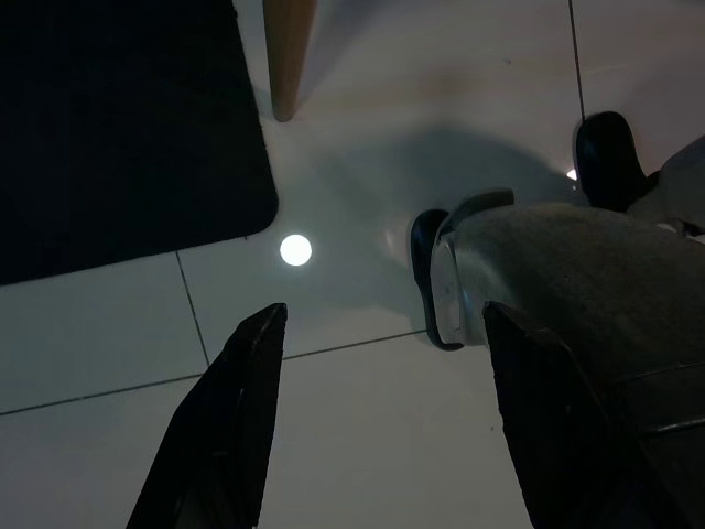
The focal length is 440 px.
For this image, determine the depth of the tiled floor seen at column 364, row 87. Report lengths in metres. Answer in a sentence.
Answer:
From the viewpoint of this photo, the tiled floor seen at column 364, row 87 is 0.533m away.
Please compute the straight-line distance between the spot at column 575, row 138 and the tiled floor seen at column 364, row 87. Report lengths in metres. Answer in a sentence.
Answer:
A string stretched from the spot at column 575, row 138 to the tiled floor seen at column 364, row 87 would measure 0.283m.
Of the spot at column 264, row 434 and the spot at column 419, row 248, which is a longer way from the camera? Answer in a sentence.
Answer:
Comparing the spot at column 419, row 248 and the spot at column 264, row 434, the more distant object is the spot at column 419, row 248.
distance camera the spot at column 402, row 343
Report lengths in metres. Answer in a sentence.
Answer:
Seen from the camera, the spot at column 402, row 343 lies at a depth of 0.597m.
Looking at this photo, what's the depth of the spot at column 575, row 138? Report lengths in metres. Answer in a sentence.
Answer:
From the viewpoint of this photo, the spot at column 575, row 138 is 0.559m away.
In three-dimensional space, how far apart are the spot at column 419, row 248 and the spot at column 264, row 434? Report lengths in metres. Answer in a sentence.
Answer:
In the real scene, the spot at column 419, row 248 and the spot at column 264, row 434 are separated by 0.469m, point to point.
Report the depth value at the spot at column 388, row 194. Report lengths in metres. Answer in a sentence.
Answer:
The spot at column 388, row 194 appears at a camera distance of 0.559m.
